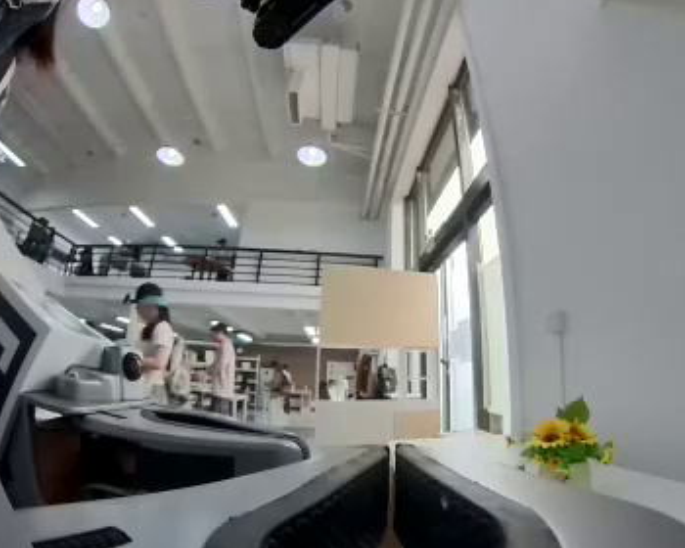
The 3D distance between the surface at (380, 437) and the surface at (284, 122) comes to 4.78 meters.
Between the surface at (470, 374) and the surface at (617, 218), the nearer to the camera turns out to be the surface at (617, 218).
The surface at (284, 122) appears at a camera distance of 4.70 meters.
